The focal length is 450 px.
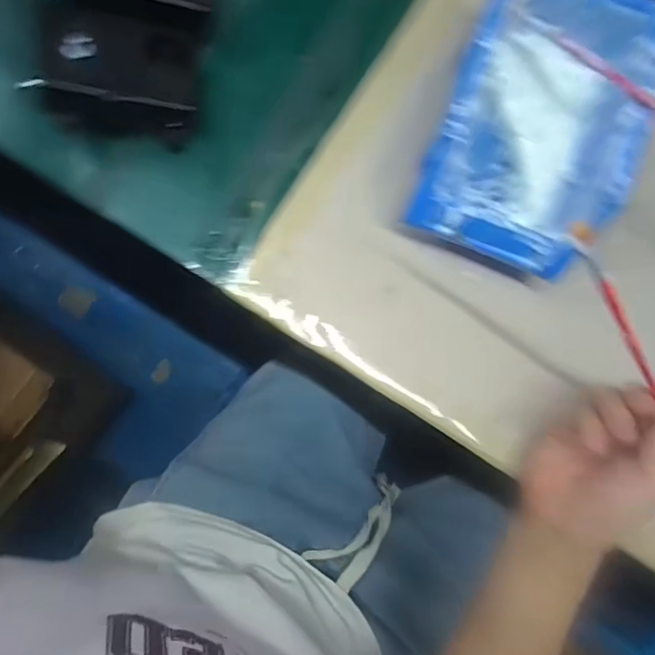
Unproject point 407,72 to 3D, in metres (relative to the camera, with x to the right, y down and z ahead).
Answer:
(0.064, -0.208, 0.380)

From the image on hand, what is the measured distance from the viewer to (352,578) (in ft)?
1.469

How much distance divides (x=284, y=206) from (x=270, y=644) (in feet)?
1.051

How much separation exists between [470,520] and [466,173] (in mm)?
359

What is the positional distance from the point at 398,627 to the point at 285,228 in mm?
417

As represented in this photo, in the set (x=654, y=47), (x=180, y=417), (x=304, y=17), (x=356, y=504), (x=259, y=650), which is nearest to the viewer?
(x=259, y=650)

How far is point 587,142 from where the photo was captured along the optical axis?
0.335 m

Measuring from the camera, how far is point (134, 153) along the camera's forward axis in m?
0.345

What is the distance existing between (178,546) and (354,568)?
0.592ft

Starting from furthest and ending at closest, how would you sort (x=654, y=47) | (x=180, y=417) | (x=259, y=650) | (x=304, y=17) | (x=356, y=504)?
1. (x=180, y=417)
2. (x=356, y=504)
3. (x=304, y=17)
4. (x=654, y=47)
5. (x=259, y=650)

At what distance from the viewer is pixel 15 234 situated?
1017 millimetres

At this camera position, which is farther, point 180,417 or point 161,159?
point 180,417

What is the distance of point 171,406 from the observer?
99.6 centimetres

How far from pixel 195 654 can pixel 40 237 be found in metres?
1.100

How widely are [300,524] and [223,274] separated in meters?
0.278

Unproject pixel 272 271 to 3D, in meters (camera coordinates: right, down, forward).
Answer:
(-0.044, -0.044, 0.353)

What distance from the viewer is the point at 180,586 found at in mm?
309

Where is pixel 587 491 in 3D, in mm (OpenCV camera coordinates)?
(169, 107, 303)

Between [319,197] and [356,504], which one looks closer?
[319,197]

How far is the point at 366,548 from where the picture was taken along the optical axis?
0.464 meters

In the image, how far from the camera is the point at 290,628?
0.334 meters

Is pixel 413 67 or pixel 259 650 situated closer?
pixel 259 650

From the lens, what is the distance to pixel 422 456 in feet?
1.937
